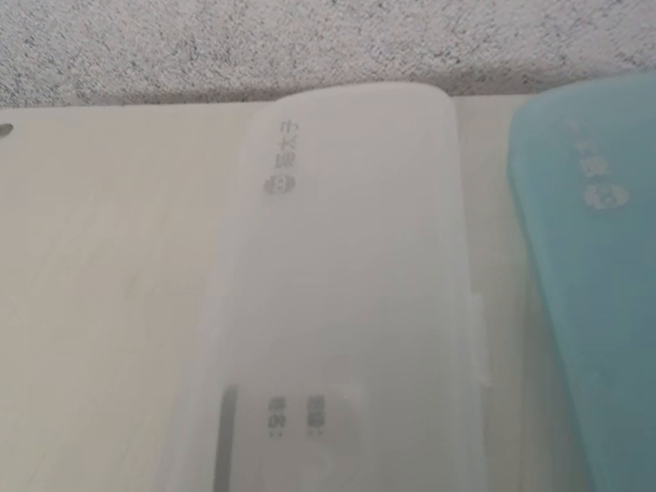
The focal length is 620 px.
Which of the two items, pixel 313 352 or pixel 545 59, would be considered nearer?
pixel 313 352

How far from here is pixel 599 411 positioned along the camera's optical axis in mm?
151

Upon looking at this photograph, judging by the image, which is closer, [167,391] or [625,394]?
[625,394]

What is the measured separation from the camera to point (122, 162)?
0.253m

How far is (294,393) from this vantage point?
171 millimetres

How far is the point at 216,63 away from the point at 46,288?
0.229 m

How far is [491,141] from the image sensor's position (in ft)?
0.751

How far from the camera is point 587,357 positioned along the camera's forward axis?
0.526ft

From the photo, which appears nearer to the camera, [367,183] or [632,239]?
[632,239]

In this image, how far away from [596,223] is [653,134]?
0.040 metres

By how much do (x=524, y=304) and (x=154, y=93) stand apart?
319 mm

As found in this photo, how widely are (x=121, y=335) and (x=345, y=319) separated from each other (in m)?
0.072

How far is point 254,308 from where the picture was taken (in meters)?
0.191

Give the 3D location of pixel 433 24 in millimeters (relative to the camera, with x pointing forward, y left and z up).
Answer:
(361, -55, 114)

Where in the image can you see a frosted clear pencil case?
[344, 297]

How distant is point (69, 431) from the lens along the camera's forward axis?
17.1 cm

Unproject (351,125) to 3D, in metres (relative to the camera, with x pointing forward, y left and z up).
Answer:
(0.244, -0.007, 0.043)

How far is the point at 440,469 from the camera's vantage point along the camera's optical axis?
0.507 ft
